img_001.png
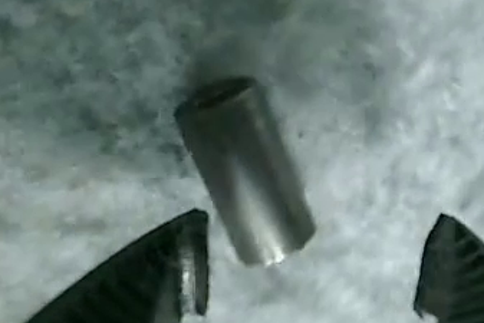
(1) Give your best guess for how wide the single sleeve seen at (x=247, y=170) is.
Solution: 1.8 cm
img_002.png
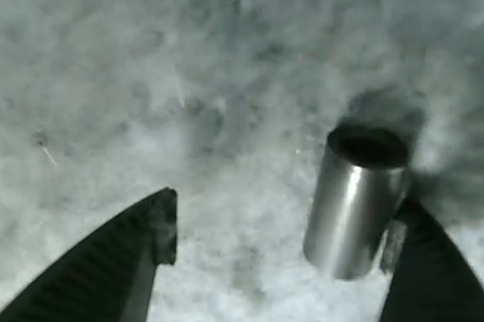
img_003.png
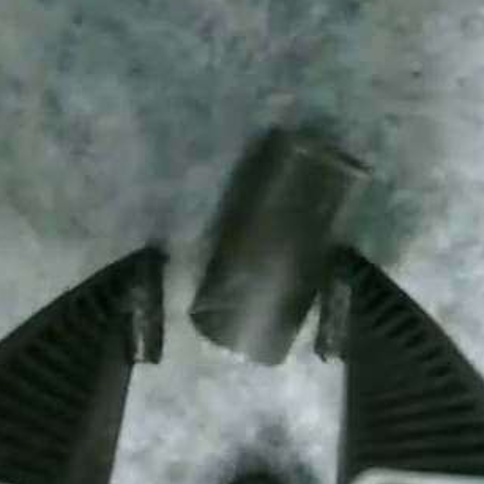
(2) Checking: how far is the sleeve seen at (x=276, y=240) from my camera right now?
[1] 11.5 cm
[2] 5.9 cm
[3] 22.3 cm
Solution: 1
